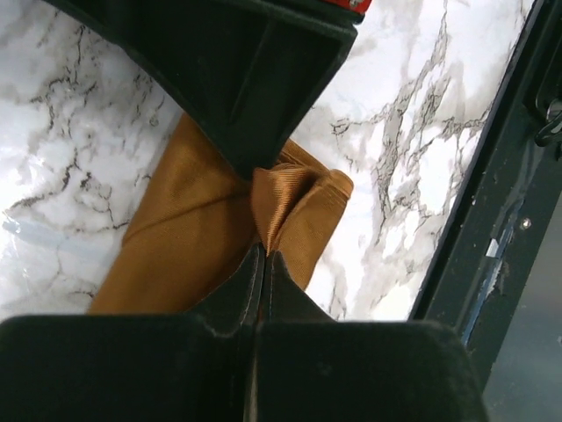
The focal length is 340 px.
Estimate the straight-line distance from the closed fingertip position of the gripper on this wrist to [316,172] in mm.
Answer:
42

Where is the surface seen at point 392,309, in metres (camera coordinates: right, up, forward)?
(0.078, -0.067, 0.245)

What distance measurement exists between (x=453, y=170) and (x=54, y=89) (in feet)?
0.817

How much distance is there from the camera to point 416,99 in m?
0.225

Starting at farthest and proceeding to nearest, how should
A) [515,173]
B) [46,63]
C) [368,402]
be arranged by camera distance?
[515,173], [46,63], [368,402]

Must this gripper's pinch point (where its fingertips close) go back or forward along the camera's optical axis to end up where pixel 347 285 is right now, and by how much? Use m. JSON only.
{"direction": "forward", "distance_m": 0.071}

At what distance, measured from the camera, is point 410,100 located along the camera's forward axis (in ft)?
0.729

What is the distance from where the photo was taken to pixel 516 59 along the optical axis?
27.3 centimetres

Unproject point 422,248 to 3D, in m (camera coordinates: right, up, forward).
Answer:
(0.102, -0.024, 0.251)

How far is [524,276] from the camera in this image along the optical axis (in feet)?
1.078

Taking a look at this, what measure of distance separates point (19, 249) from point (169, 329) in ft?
0.438

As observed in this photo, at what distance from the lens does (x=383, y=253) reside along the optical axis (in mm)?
232

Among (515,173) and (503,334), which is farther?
(503,334)

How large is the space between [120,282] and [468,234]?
0.844ft

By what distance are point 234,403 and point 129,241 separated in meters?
0.105

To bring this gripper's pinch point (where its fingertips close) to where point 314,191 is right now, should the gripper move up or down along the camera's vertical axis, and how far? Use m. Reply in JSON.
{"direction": "up", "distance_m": 0.028}

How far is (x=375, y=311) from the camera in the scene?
0.237 meters

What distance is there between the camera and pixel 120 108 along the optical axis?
5.57 inches

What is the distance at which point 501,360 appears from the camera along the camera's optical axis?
0.334 m

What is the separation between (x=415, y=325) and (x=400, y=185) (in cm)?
21.0

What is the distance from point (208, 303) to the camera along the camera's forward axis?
0.086m

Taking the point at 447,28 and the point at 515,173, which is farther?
the point at 515,173

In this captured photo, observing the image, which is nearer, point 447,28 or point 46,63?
point 46,63

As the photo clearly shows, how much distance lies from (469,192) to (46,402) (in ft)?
0.972

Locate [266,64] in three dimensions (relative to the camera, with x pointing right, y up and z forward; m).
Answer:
(-0.005, 0.048, 0.109)

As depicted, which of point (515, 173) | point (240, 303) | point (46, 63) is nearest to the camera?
point (240, 303)

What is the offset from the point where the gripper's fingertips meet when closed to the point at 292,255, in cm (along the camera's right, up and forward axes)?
(1.1, 0.0, 0.8)
